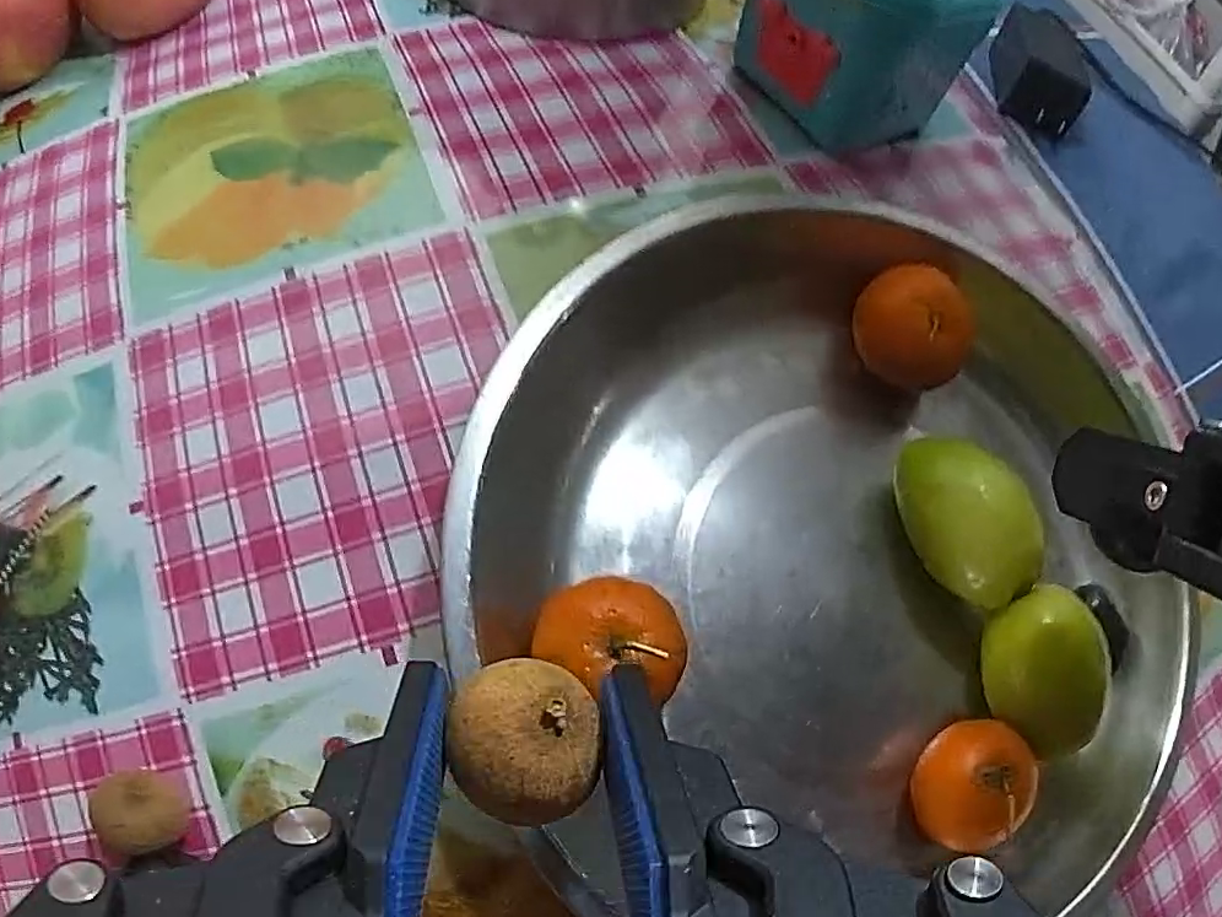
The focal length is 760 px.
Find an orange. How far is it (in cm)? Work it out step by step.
Pixel: (607, 620)
Edges: (536, 621), (686, 651)
Size in pixels = √((686 - 536)² + (651 - 621)²) = 153 px
True size ≈ 3.6 cm
Distance = focal length · true size / size in pixels = 760 · 3.6 / 153 = 17.9 cm
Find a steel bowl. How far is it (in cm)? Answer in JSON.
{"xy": [682, 421], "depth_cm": 21.8}
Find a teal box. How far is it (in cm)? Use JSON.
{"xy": [859, 38], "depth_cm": 20.5}
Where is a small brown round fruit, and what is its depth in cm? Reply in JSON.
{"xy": [518, 721], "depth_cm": 10.2}
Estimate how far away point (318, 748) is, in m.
0.19
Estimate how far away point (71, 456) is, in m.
0.21
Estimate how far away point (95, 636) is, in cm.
19.6
